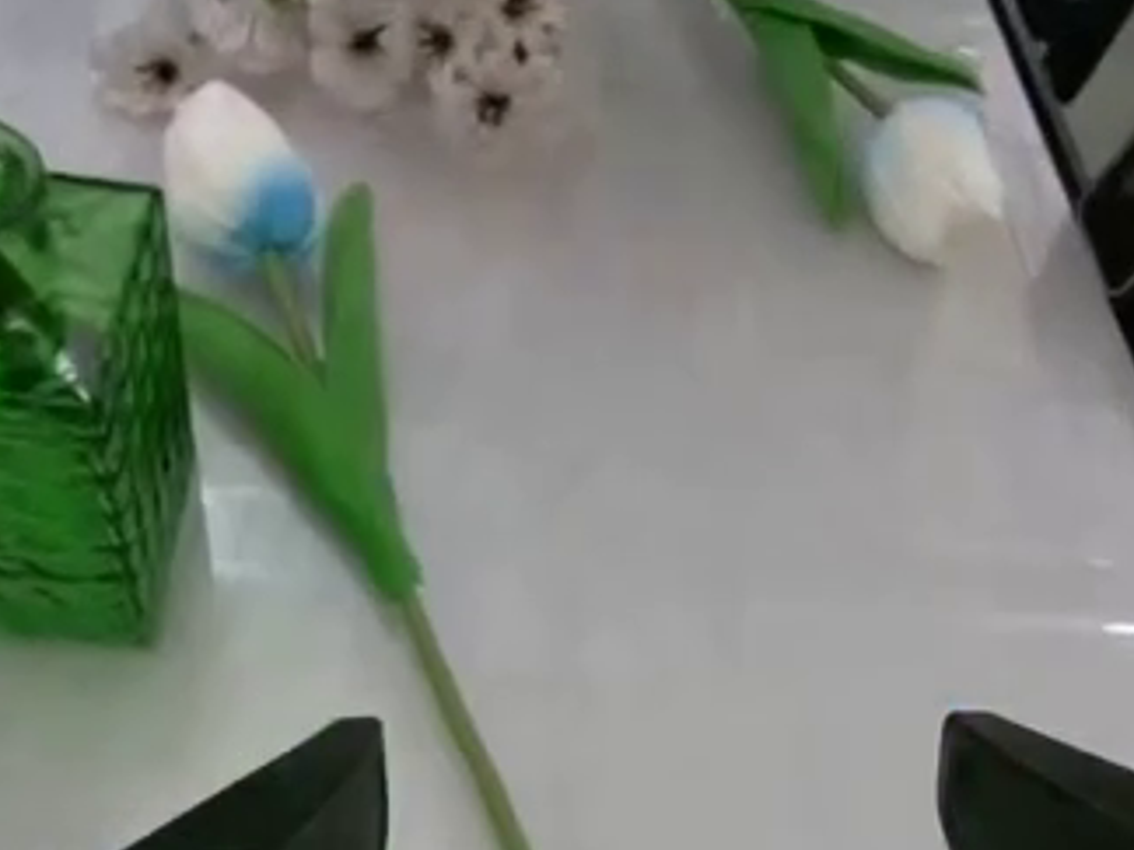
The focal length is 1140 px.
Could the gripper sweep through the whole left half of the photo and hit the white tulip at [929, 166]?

no

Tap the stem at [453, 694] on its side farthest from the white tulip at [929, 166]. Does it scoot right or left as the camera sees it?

right

